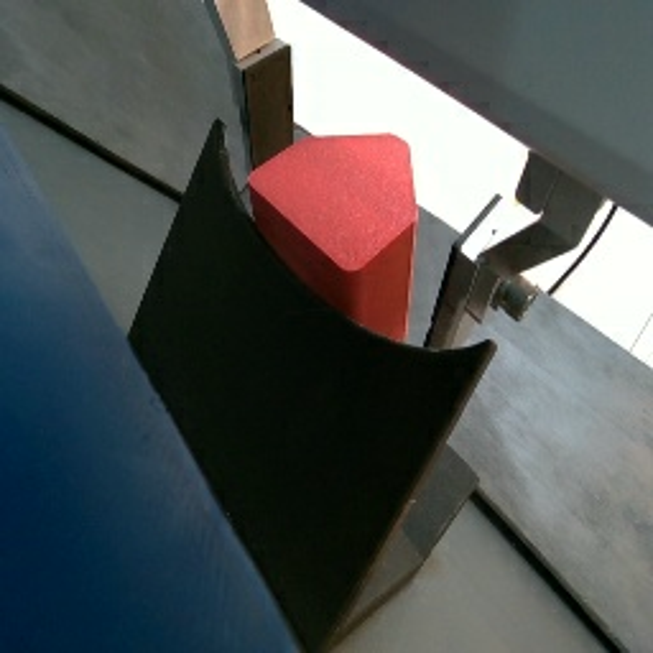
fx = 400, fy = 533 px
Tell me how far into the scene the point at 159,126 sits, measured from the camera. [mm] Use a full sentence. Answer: From the lens, the point at 159,126 is about 415 millimetres away.
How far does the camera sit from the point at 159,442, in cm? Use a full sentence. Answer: The distance between the lens and the point at 159,442 is 12.7 centimetres.
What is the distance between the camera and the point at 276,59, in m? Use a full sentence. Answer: The range from the camera to the point at 276,59 is 0.132 metres.
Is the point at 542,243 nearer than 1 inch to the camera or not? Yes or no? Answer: no
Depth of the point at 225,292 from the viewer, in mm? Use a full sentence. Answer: Measured from the camera, the point at 225,292 is 137 millimetres away.
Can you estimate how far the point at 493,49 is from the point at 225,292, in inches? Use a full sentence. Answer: The point at 225,292 and the point at 493,49 are 3.8 inches apart.
